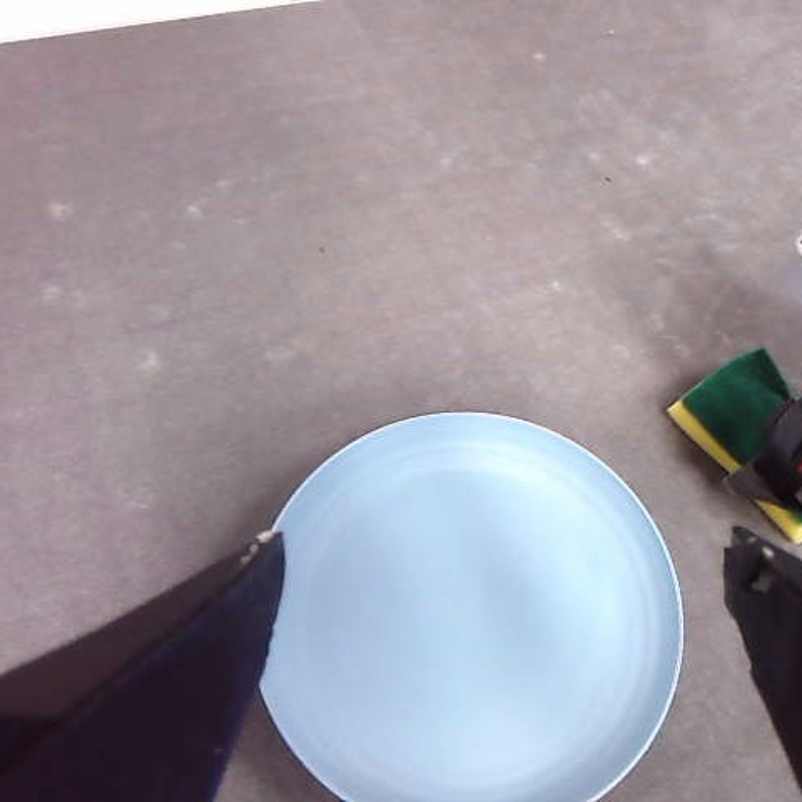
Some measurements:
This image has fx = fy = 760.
Query: In the approach direction, what's the distance between the fingertips and the sponge at column 724, row 413, in millimeters?
Result: 299 mm
Query: Up-down offset from the TCP line to the plate at column 477, row 644, per the wrist camera, in millimeters?
Result: 167 mm down
Query: Whether the sponge at column 724, row 413 is to the gripper's right. (Y/N)
Result: Y
Query: If the gripper were to line up with the plate at column 477, row 644, would it shift left or right?
Result: left
Query: Tell me whether the jaws would still fall short of the plate at column 477, row 644 once pushed 500 mm along their axis. (Y/N)
Result: N
